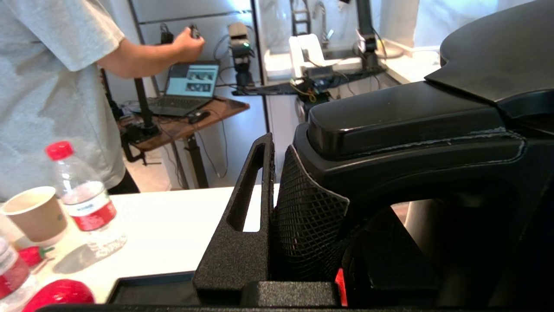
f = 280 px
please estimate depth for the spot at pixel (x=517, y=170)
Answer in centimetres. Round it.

7 cm.

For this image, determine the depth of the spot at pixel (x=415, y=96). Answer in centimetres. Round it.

8 cm.

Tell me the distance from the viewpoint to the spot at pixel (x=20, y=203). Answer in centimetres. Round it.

52 cm.

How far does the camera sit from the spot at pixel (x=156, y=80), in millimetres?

1557 mm.

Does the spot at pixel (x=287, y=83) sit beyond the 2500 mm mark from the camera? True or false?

False.

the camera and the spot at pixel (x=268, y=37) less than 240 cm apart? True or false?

True.

